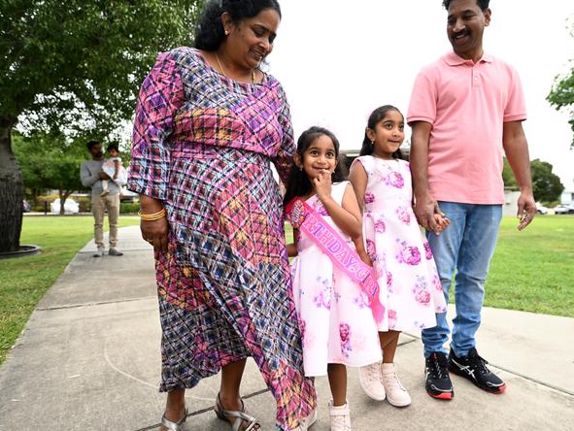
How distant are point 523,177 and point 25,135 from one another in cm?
1100

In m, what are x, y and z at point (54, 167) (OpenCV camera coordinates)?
(-19.93, -4.12, 35.46)

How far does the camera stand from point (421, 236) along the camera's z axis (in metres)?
2.24

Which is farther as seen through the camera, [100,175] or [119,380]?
[100,175]

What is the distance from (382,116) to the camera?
7.31ft

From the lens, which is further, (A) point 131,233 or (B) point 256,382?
(A) point 131,233

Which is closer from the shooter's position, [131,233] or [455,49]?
[455,49]

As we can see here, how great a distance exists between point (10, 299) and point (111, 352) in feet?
6.88

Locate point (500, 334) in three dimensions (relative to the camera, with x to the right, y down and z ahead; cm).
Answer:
(164, 92, 312)

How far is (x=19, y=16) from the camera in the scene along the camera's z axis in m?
5.69

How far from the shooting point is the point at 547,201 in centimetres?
6266

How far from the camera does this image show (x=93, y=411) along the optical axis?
2.02 m

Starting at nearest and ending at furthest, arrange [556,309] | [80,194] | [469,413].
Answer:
[469,413] → [556,309] → [80,194]

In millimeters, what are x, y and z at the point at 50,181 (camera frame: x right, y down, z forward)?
(-21517, -3125, 37496)

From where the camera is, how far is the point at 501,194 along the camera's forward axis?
235 cm

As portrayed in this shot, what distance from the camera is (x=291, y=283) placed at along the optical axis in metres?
1.85

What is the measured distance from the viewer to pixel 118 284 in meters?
4.78

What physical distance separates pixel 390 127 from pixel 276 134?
728mm

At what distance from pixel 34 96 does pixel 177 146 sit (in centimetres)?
631

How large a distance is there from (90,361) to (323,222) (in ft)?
5.98

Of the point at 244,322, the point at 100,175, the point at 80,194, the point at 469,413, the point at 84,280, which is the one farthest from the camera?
the point at 80,194

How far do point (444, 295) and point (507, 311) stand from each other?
2043 millimetres

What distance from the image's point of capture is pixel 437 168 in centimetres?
234
